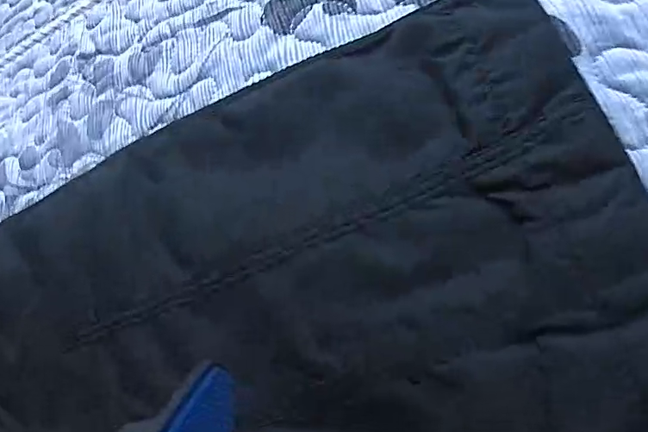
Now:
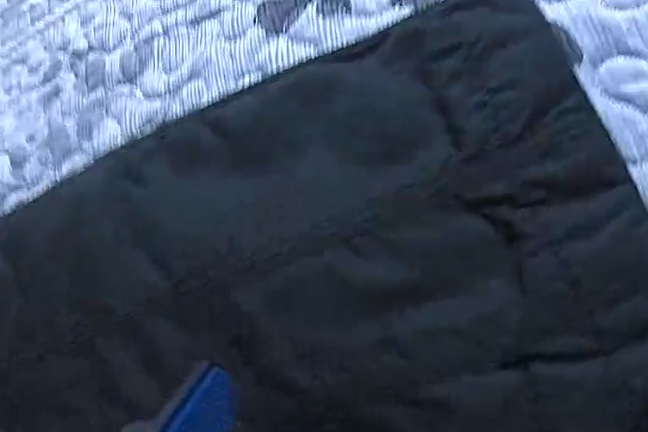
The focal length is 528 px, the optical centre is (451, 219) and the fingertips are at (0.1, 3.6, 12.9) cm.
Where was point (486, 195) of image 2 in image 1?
[493, 180]
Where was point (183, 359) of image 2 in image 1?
[201, 350]
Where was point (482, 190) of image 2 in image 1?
[489, 175]
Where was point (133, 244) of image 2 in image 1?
[150, 238]
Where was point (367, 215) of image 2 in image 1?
[379, 202]
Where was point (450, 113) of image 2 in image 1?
[456, 104]
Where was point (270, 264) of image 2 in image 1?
[288, 251]
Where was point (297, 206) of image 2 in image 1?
[312, 196]
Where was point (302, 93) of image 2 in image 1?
[312, 88]
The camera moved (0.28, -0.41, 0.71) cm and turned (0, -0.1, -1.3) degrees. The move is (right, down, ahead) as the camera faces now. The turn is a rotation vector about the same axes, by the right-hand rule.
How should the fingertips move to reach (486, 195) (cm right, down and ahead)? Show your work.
Same point in image 1: (493, 180)
Lens distortion: small
Without the rotation = (493, 180) rotated by (0, 0.1, 1.3) degrees = (495, 181)
Disparity in y = 181 - 195 = -14 px
Pixels from centre = 181 - 219 = -38 px
Depth = (focal length × move down - pixels from centre × move ahead) / disparity = (528 × (-0.41) - (-38) × 0.71) / (-14) = (-216.48 - (-26.98)) / (-14) = -189.5 / (-14) = 13.5 cm
Right of the camera = (x - centre x) × depth / focal length = (486 - 451) × 13.5 / 528 = 0.9 cm
Down from the camera = (y - centre y) × depth / focal length = (195 - 219) × 13.5 / 528 = -0.6 cm
Offset = (right, down, depth) - fingertips = (0.9, -0.6, 13.5) - (0.1, 3.6, 12.9) = (0.8, -4.2, 0.6) cm
Is that point where the fingertips would close? no
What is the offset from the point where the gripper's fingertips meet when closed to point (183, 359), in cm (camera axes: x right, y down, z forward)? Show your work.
Same point in image 1: (201, 350)
Lens distortion: too large to triangulate
Depth ≈ 14.1 cm
Right of the camera ≈ -8.1 cm
Down from the camera ≈ 4.2 cm
Offset = (right, down, depth) - fingertips = (-8.1, 4.2, 14.1) - (0.1, 3.6, 12.9) = (-8.2, 0.6, 1.2) cm
Is that point where the fingertips would close? no
